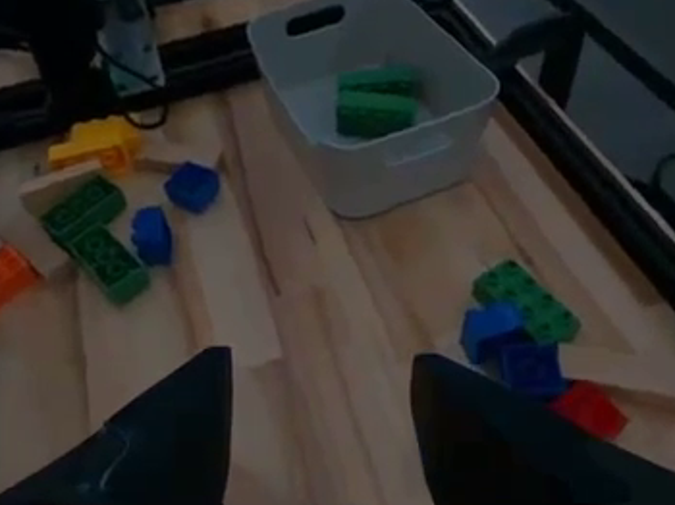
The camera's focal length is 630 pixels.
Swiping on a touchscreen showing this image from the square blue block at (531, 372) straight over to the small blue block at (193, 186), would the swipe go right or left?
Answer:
left
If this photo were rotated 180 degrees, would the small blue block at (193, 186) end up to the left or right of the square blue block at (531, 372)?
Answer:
right
